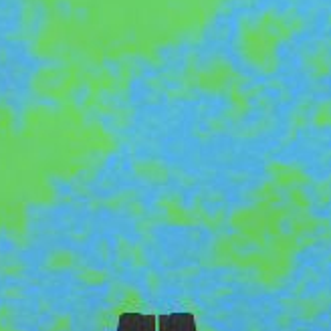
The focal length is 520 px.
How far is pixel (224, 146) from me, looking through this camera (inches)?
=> approx. 7.7 in
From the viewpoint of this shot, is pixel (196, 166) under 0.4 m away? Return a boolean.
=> true
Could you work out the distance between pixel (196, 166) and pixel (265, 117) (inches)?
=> approx. 1.2 in
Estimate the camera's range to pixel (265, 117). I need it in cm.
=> approx. 19.1 cm
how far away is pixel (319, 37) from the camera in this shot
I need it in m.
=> approx. 0.177 m
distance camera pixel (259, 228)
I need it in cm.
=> approx. 21.6 cm
